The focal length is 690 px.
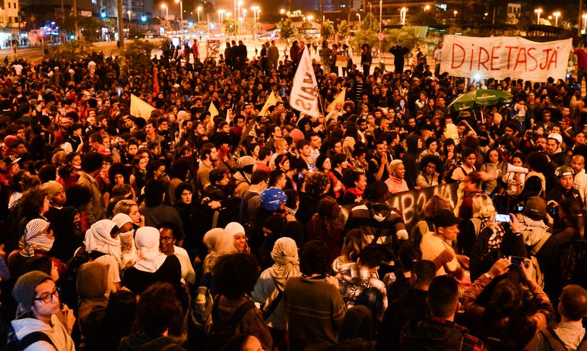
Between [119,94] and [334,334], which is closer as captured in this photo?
[334,334]

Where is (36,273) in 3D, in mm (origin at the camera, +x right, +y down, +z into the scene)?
(-1539, 592, 4134)

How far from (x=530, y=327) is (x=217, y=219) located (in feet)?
12.2

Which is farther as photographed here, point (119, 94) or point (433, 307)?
point (119, 94)

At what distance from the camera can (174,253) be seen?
5591 millimetres

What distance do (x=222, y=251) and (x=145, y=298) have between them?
5.90ft

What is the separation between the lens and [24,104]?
14674 millimetres

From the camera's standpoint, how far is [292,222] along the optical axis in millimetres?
6279

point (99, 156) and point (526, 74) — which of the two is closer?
point (99, 156)

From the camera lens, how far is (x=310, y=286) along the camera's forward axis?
466cm

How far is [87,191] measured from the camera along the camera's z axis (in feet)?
23.3

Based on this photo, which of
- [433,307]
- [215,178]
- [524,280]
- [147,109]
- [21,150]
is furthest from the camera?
[147,109]

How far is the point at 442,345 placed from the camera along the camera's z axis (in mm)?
3945

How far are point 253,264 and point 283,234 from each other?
63.9 inches

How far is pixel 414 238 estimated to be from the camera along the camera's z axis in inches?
229

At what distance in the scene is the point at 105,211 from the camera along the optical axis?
8.04m

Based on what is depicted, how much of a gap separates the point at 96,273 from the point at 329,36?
45.3m

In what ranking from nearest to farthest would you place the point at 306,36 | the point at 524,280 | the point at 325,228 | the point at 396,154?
1. the point at 524,280
2. the point at 325,228
3. the point at 396,154
4. the point at 306,36

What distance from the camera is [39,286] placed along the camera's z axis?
404 centimetres

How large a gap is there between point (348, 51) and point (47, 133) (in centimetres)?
2895

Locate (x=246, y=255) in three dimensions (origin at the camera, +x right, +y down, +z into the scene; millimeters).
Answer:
(-318, 547, 4665)

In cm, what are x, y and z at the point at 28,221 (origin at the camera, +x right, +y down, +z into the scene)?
(-239, 42, 623)

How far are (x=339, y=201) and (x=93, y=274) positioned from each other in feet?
12.0
